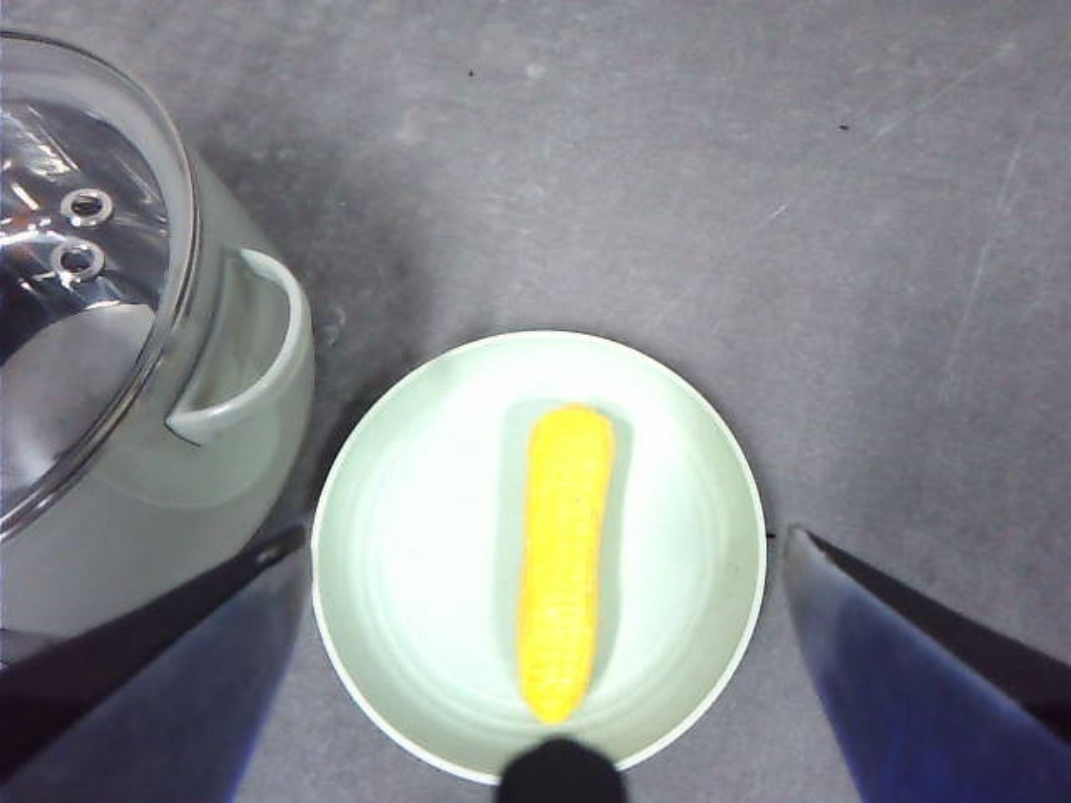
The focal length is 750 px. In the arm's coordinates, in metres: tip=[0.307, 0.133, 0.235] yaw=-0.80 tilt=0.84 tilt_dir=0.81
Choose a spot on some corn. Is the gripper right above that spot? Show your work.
Corn: at (571, 447)
Spot straight below the gripper: (563, 676)
Offset right in the image ≈ 0.004 m
Offset up in the image ≈ 0.095 m
Image right, in the arm's axes = (cos(yaw), sin(yaw)) = (cos(-0.80), sin(-0.80)) = (0.697, -0.717)
Image up, in the arm's axes = (-sin(yaw), cos(yaw)) = (0.717, 0.697)
Move = offset right * image right + offset up * image up = 0.004 * (0.697, -0.717) + 0.095 * (0.717, 0.697) = (0.071, 0.063) m
Goal = tip + move = (0.307, 0.133) + (0.071, 0.063) = (0.378, 0.196) m
Length of the move = sqrt(0.071^2 + 0.063^2) = 0.095 m
Lined up (within 0.02 m)? 0.095 >= 0.02, so no
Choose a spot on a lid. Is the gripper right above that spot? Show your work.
Lid: at (97, 226)
Spot straight below the gripper: (563, 676)
Offset right in the image ≈ -0.217 m
Offset up in the image ≈ 0.193 m
Image right, in the arm's axes = (cos(yaw), sin(yaw)) = (cos(-0.80), sin(-0.80)) = (0.697, -0.717)
Image up, in the arm's axes = (-sin(yaw), cos(yaw)) = (0.717, 0.697)
Move = offset right * image right + offset up * image up = -0.217 * (0.697, -0.717) + 0.193 * (0.717, 0.697) = (-0.013, 0.290) m
Goal = tip + move = (0.307, 0.133) + (-0.013, 0.290) = (0.294, 0.423) m
Length of the move = sqrt((-0.013)^2 + 0.290^2) = 0.290 m
Lined up (within 0.02 m)? 0.290 >= 0.02, so no
